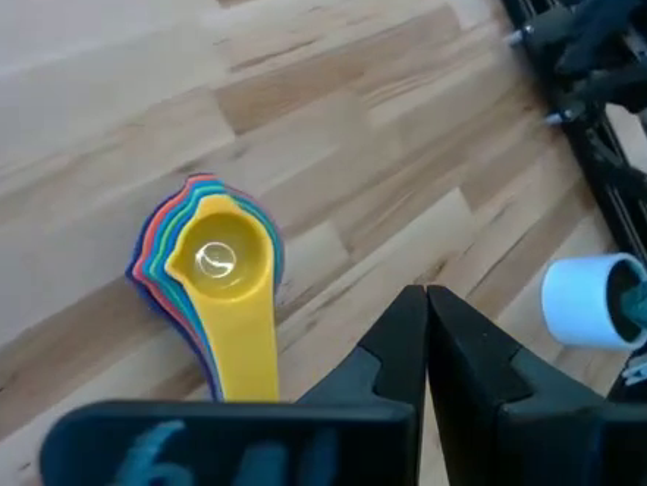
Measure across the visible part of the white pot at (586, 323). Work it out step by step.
Real size ≈ 9.4 cm
Edge pixels: (594, 258), (596, 347)
Size in the image = sqrt((596 - 594)^2 + (347 - 258)^2) = 89 px
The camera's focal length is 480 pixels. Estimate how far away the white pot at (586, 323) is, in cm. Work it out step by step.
Depth = focal length * real size / size in the image = 480 * 9.4 / 89 = 50.7 cm
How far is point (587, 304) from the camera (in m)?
0.483
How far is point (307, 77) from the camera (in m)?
0.394
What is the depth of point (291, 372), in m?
0.351
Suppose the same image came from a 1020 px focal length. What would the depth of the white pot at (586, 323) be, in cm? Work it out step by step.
Depth = focal length * real size / size in the image = 1020 * 9.4 / 89 = 107.7 cm
